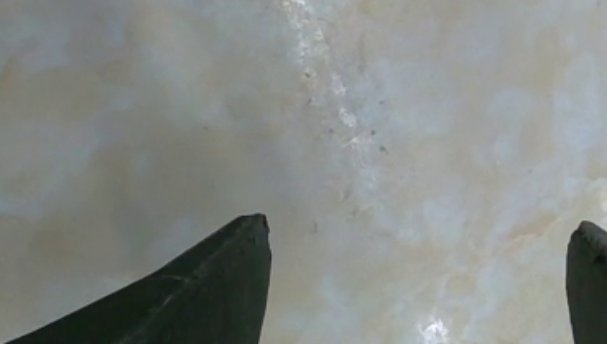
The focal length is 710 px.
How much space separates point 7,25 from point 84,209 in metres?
0.046

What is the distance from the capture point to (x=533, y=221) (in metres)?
0.239

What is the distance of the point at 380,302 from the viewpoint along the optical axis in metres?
0.221

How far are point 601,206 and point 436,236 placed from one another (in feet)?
0.240

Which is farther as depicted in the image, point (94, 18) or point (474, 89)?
point (474, 89)

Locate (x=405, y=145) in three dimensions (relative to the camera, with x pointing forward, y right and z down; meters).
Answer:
(0.213, 0.031, -0.008)

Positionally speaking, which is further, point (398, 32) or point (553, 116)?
point (553, 116)

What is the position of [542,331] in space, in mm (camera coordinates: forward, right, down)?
(252, 87, 59)

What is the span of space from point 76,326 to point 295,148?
11.0 centimetres

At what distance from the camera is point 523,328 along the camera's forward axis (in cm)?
24.8

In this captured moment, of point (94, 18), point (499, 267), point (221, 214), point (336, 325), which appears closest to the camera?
point (94, 18)

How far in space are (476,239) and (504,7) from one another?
0.076 metres

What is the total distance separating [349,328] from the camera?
218 millimetres

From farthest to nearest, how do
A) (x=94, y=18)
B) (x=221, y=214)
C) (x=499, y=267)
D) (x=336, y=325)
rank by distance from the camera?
(x=499, y=267), (x=336, y=325), (x=221, y=214), (x=94, y=18)

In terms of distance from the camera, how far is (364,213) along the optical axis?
0.697 feet

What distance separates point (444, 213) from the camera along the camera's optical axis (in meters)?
0.224

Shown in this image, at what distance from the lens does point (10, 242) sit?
0.581ft

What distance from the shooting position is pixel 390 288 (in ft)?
0.728

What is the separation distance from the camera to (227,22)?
18.5cm

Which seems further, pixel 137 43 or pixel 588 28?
pixel 588 28

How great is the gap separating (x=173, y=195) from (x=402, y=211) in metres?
0.069

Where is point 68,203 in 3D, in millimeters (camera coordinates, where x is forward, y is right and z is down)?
(180, -55, 7)

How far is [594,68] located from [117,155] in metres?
0.160
